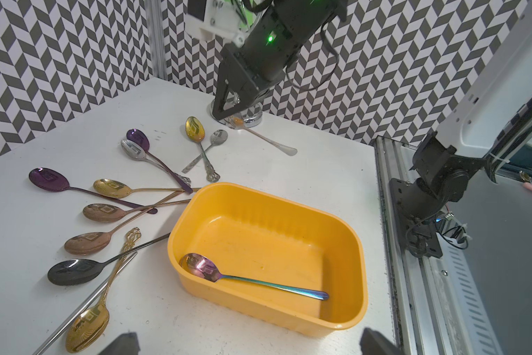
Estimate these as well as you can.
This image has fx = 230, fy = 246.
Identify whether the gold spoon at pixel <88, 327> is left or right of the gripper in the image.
It's left for the gold spoon at pixel <88, 327>.
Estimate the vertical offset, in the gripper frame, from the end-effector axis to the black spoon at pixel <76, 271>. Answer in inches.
In the gripper's frame, the vertical correction needed to align with the black spoon at pixel <76, 271> is 5 in down.
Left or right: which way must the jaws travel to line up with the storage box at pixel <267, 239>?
I'm going with right.
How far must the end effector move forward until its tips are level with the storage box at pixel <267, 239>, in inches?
Still 10 in.
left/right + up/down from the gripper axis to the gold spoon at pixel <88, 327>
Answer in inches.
The sideways and vertical offset from the gripper's axis to the gold spoon at pixel <88, 327> is 6 in left and 6 in down.
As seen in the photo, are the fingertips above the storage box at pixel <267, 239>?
No.
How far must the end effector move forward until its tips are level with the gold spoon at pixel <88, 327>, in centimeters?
Around 11 cm forward.
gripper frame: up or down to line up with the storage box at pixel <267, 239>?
For pointing at the storage box at pixel <267, 239>, the required vertical shift in the tool frame is down.
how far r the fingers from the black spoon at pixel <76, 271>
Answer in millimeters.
About 279 mm from the black spoon at pixel <76, 271>.
